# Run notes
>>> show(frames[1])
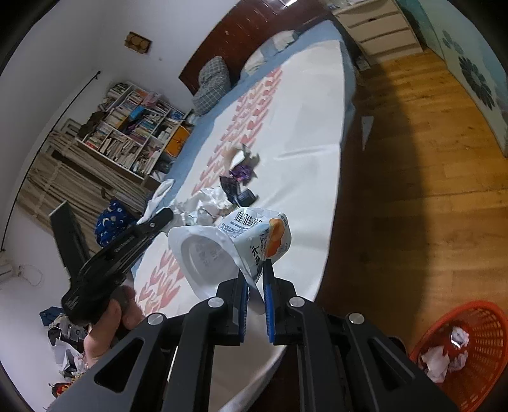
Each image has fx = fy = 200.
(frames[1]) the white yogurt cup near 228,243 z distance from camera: 10.6cm
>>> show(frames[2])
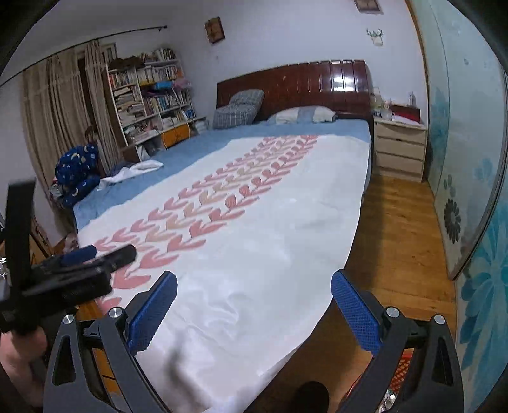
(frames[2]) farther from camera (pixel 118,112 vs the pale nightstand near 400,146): Pixel 118,112
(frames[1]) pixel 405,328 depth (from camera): 39.0cm
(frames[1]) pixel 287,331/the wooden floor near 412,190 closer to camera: Pixel 287,331
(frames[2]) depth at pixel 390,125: 124.7cm
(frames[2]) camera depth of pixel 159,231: 51.5cm
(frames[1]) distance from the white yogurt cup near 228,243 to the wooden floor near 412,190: 77.0cm
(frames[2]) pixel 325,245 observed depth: 37.1cm
